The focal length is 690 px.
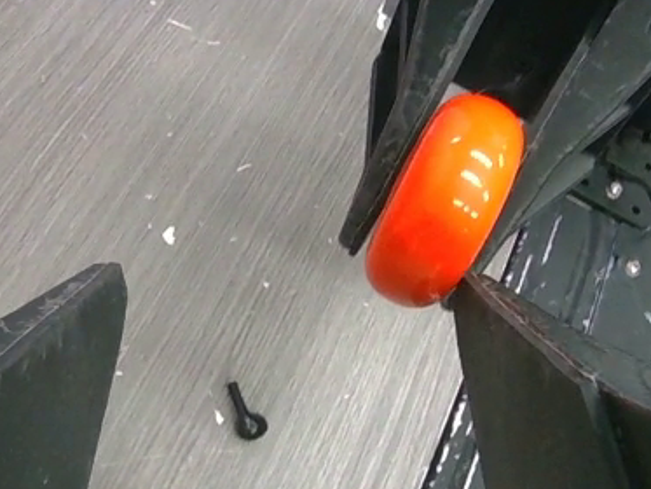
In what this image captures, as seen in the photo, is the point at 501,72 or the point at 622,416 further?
the point at 501,72

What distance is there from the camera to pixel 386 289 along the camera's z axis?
0.475 ft

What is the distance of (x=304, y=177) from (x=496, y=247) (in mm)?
276

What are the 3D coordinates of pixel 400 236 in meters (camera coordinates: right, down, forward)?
(0.015, -0.002, 0.138)

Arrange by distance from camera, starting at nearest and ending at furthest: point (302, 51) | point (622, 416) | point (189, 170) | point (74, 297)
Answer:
point (622, 416) < point (74, 297) < point (189, 170) < point (302, 51)

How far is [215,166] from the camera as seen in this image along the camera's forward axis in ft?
1.374

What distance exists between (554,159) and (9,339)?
0.120 meters

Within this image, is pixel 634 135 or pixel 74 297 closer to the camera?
pixel 74 297

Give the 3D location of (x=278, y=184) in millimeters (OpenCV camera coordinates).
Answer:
(-30, -38, 425)

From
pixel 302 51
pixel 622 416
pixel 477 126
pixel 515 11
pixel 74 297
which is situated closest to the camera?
pixel 622 416

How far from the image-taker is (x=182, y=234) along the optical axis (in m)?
0.398

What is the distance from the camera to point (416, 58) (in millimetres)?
160

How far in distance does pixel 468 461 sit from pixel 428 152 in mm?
293

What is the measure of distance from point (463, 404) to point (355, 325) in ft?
0.250

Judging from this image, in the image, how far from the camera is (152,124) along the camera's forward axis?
0.419 m

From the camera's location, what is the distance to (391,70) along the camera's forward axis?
20.7cm

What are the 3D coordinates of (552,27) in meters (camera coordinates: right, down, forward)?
(0.063, -0.060, 0.188)

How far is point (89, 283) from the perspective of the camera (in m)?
0.128

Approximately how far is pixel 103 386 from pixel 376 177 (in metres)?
0.077

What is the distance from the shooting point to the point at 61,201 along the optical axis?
0.387 metres

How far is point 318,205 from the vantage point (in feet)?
1.399

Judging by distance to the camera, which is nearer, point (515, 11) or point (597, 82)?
point (597, 82)

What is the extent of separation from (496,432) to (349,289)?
0.290 m
